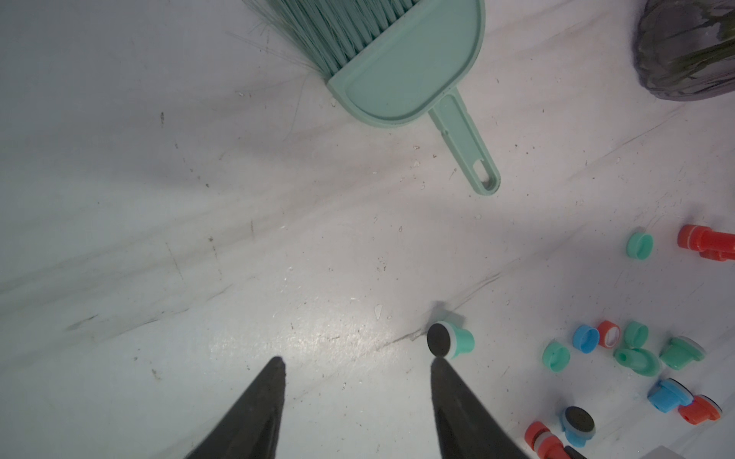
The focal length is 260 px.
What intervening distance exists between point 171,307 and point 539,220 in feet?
0.942

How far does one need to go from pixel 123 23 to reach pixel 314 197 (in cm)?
12.7

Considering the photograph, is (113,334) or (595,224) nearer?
(113,334)

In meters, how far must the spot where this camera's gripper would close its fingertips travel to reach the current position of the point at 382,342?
0.115

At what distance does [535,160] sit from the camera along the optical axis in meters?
0.216

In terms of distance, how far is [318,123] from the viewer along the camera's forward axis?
164 millimetres

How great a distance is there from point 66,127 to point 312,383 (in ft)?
0.669

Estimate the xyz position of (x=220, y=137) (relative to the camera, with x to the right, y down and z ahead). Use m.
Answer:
(-0.083, -0.048, 0.151)

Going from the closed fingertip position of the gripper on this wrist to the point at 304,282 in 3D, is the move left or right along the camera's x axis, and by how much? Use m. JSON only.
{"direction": "left", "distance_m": 0.040}

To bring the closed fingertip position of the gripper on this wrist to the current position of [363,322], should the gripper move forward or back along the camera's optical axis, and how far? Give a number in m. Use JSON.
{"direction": "forward", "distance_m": 0.101}

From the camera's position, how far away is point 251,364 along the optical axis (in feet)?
0.583

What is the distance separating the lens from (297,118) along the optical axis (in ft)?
0.526

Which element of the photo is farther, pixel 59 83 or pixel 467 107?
pixel 467 107

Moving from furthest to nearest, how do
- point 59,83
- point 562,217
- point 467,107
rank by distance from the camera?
point 562,217, point 467,107, point 59,83

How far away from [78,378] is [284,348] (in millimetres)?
116

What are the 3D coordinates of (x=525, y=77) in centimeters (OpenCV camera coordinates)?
(12.8, -10.8, 20.0)

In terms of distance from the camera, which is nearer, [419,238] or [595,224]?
[419,238]

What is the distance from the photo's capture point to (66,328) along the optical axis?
14.5 centimetres

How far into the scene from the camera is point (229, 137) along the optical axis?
0.499ft

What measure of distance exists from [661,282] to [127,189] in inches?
19.81

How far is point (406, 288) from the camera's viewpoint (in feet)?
0.661

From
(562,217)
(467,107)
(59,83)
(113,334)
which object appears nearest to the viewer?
(59,83)

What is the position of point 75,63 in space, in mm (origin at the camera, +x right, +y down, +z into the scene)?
(-143, -76, 128)

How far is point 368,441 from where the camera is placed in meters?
0.216

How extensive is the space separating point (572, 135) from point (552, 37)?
7.6 cm

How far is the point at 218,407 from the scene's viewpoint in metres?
0.176

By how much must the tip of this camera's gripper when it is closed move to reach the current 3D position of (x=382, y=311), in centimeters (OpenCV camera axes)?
(1.6, 1.2, 10.4)
